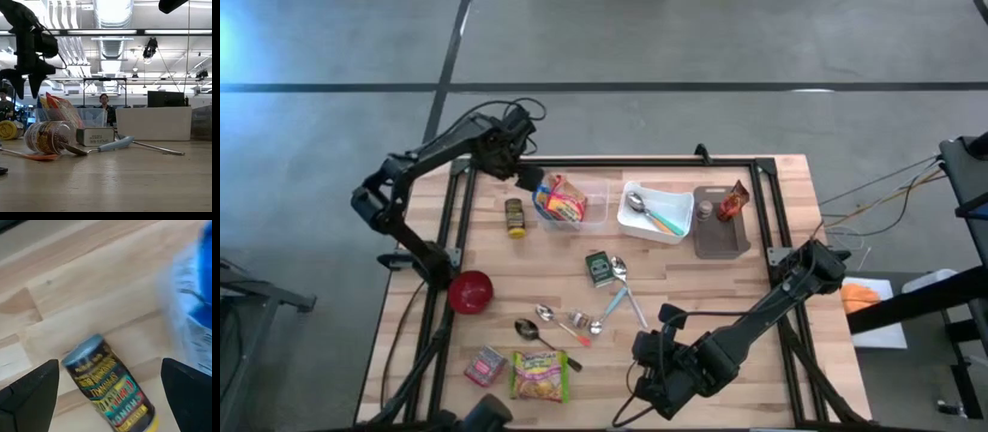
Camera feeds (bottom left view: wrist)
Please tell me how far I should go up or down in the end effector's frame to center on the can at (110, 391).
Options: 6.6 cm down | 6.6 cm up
6.6 cm down
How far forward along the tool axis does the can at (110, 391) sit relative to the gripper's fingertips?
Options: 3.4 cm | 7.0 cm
7.0 cm
